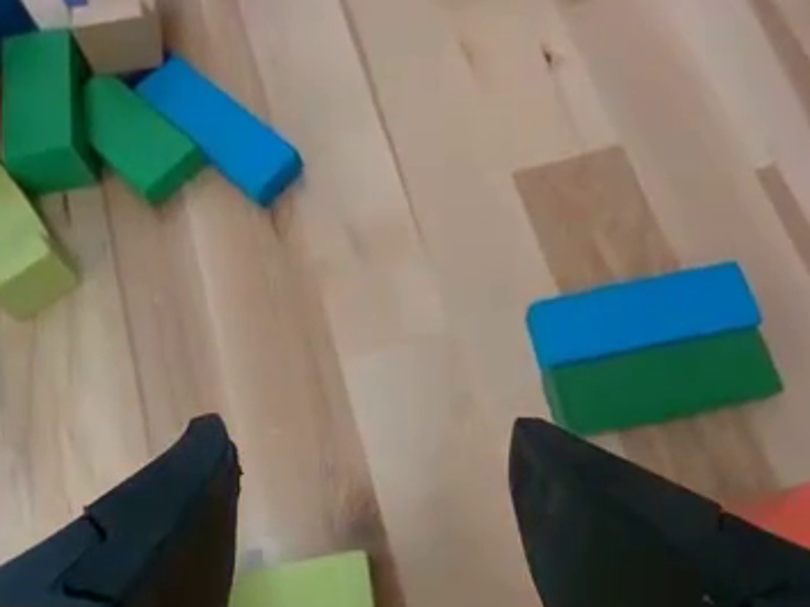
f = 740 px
If y coordinates were measured upward from the bottom edge of the photo, which of the pale unpainted wooden block at (119,26) or the light green block at (302,605) would have the larger y?

The pale unpainted wooden block

Turn this photo upside down. Is the pale unpainted wooden block at (119,26) then to the left or right of the gripper?

Right

Suppose the frame gets spun around a half turn. Would the light green block at (302,605) then be to the left or right of the pale unpainted wooden block at (119,26)?

Left

Scanning this photo from bottom to top, which do you reach first, the pale unpainted wooden block at (119,26) or the light green block at (302,605)?

The light green block

